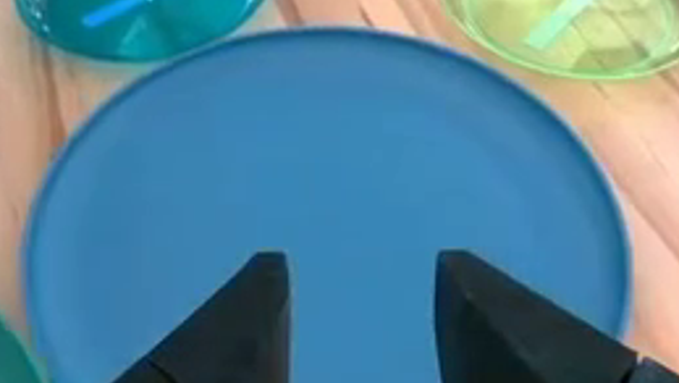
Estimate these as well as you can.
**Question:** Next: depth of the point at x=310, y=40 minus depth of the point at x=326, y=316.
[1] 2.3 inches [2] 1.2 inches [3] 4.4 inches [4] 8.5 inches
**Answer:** 3

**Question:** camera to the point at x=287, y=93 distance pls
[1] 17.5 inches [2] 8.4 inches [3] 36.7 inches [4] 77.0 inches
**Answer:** 1

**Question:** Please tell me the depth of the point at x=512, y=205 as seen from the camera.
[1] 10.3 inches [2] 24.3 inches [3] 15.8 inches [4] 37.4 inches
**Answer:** 3

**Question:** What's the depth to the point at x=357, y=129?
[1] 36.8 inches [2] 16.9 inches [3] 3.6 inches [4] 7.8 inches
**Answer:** 2

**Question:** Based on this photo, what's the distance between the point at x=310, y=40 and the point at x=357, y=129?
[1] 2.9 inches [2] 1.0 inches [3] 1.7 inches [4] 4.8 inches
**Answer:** 1

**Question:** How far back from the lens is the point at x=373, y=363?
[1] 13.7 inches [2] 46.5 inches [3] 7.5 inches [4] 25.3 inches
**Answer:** 1

